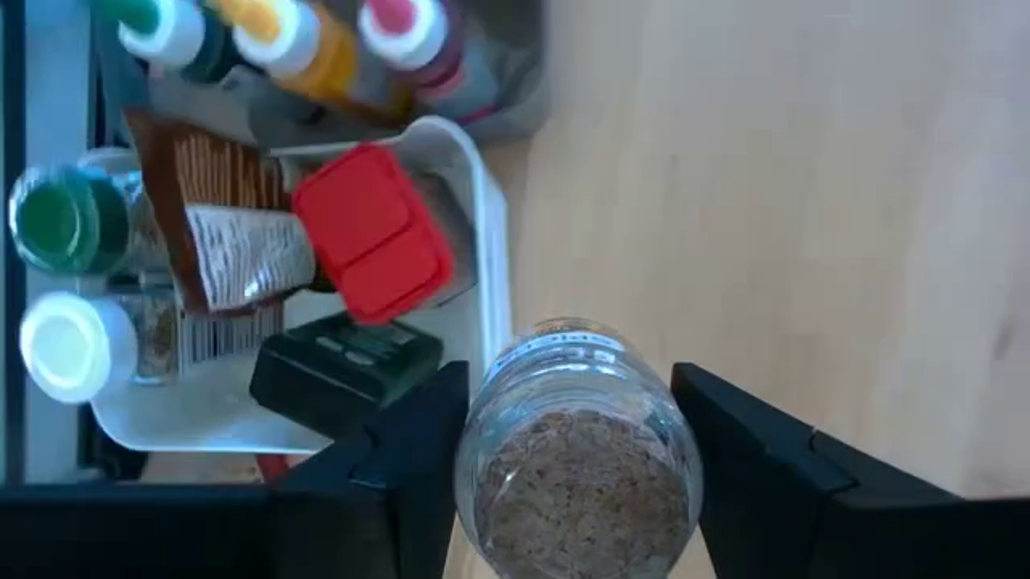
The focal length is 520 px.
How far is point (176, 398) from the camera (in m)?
0.24
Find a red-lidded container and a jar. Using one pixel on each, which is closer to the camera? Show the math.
Red-lidded container: at (380, 214), depth ≈ 20.4 cm
Jar: at (576, 468), depth ≈ 7.5 cm
Depths: 7.5 < 20.4
Closer: jar
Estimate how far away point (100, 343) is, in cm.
20.6
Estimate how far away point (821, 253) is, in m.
0.26
